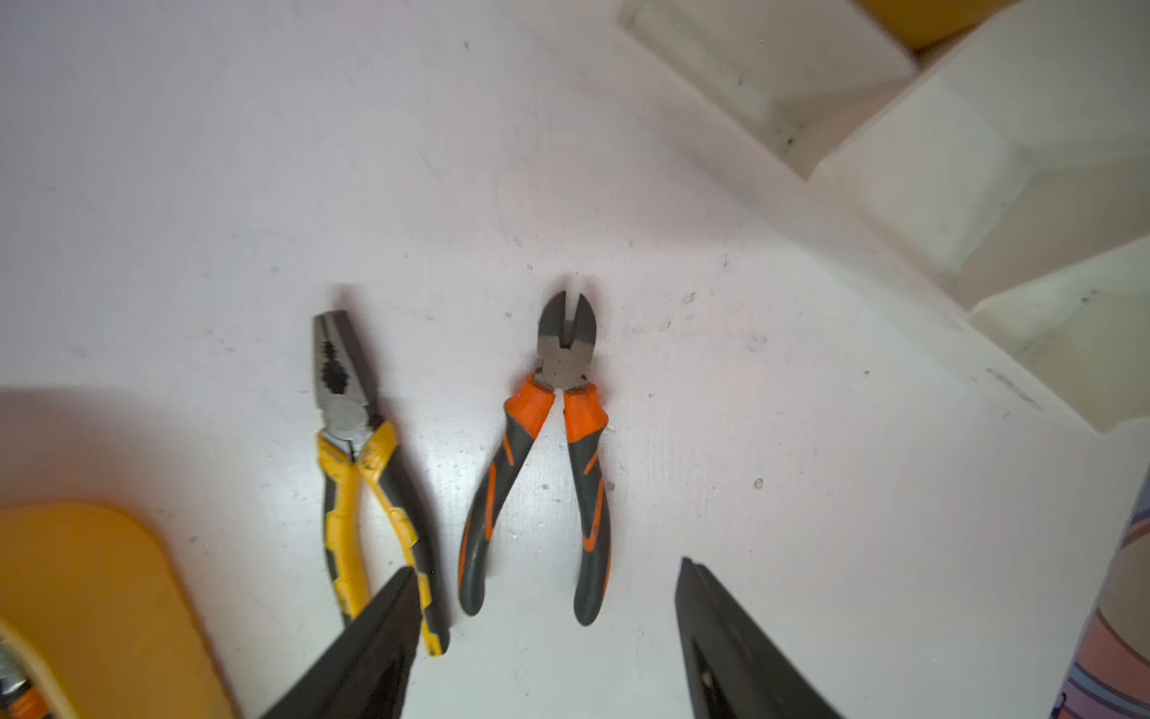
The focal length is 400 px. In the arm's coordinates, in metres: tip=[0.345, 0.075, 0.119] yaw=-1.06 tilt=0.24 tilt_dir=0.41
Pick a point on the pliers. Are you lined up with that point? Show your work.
Pliers: at (565, 343)
Spot straight below the gripper: (556, 419)
Error right in the picture: about 0.003 m
Error up in the picture: about 0.037 m
Picture right, in the arm's axes = (cos(yaw), sin(yaw)) = (cos(-1.06), sin(-1.06)) = (0.489, -0.872)
Picture up, in the arm's axes = (-sin(yaw), cos(yaw)) = (0.872, 0.489)
Move = error right * picture right + error up * picture up = 0.003 * (0.489, -0.872) + 0.037 * (0.872, 0.489) = (0.034, 0.015) m
Goal = tip + move = (0.345, 0.075) + (0.034, 0.015) = (0.379, 0.090) m
Distance to move = sqrt(0.034^2 + 0.015^2) = 0.037 m
Lined up (within 0.02 m)? 0.037 >= 0.02, so no
